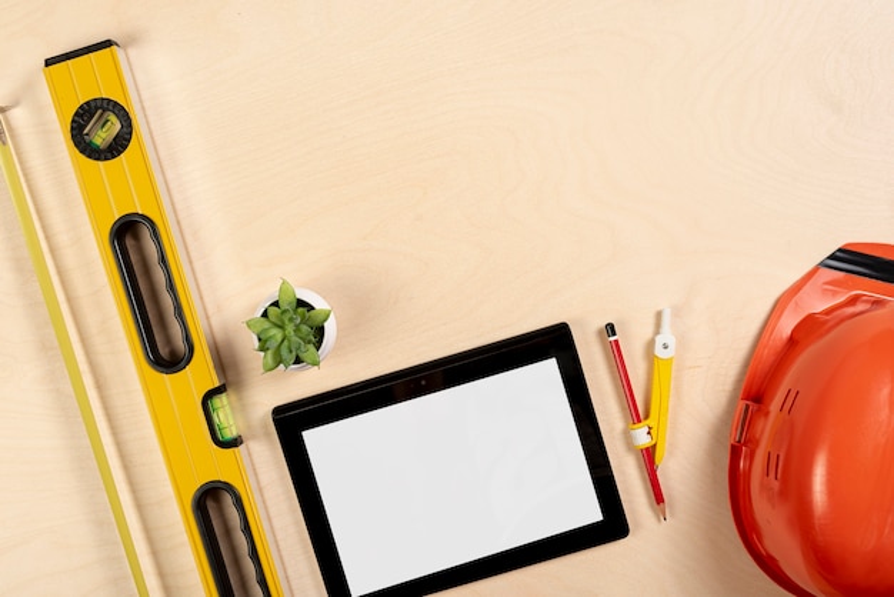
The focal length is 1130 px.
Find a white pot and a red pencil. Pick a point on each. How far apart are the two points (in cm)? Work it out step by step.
White pot: at (316, 304), depth ≈ 89.5 cm
Red pencil: at (636, 417), depth ≈ 93.9 cm
Gap across the image ≈ 27.7 cm
Depth gap = 93.9 − 89.5 = 4.4 cm
Total distance = √(gap across the image² + depth gap²) = √(27.7² + 4.4²) = 28.0 cm
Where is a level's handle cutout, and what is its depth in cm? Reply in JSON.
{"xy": [152, 293], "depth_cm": 93.9}
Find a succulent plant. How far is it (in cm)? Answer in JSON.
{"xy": [289, 332], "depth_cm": 86.5}
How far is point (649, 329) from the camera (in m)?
0.949
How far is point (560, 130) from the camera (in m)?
0.940
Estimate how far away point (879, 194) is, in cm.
94.6
